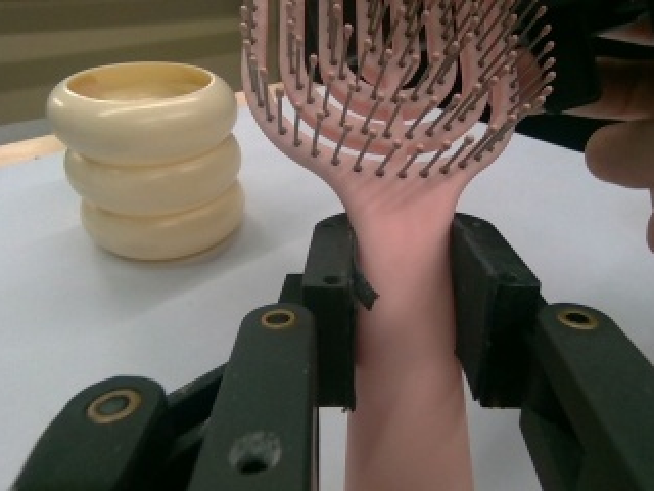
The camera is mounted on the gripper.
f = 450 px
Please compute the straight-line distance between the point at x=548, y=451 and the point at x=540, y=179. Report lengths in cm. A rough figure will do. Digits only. 39
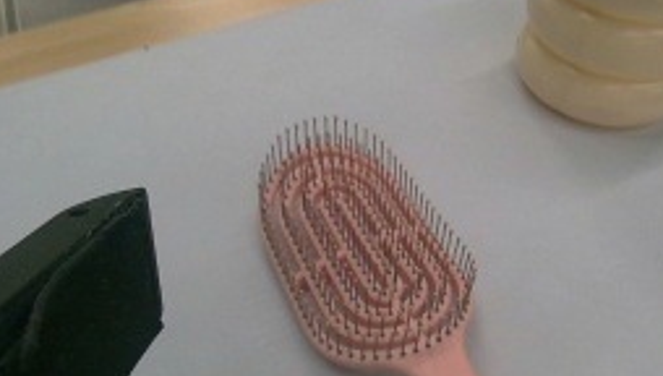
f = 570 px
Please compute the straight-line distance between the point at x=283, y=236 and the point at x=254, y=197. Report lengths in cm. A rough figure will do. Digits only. 4
